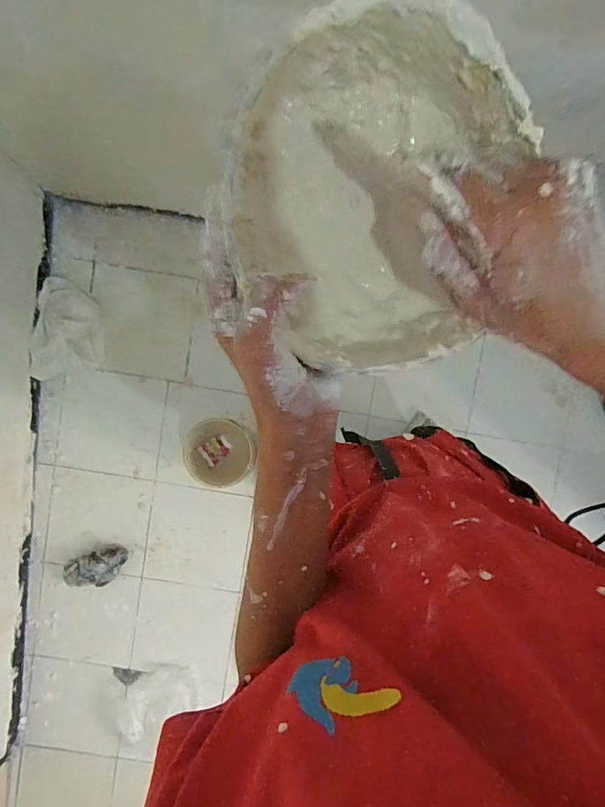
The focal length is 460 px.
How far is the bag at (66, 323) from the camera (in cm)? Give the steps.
Edge pixels: (52, 276), (52, 379)
Physical span ≈ 29.5 cm
Apparent span = 379 − 276 = 103 px
Depth = focal length × physical span / apparent span = 460 × 29.5 / 103 = 131.7 cm
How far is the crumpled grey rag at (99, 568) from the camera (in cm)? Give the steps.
Edge pixels: (64, 581), (128, 552)
Physical span ≈ 21.5 cm
Apparent span = √((128 − 64)² + (581 − 552)²) = 70 px
Depth = focal length × physical span / apparent span = 460 × 21.5 / 70 = 141.3 cm
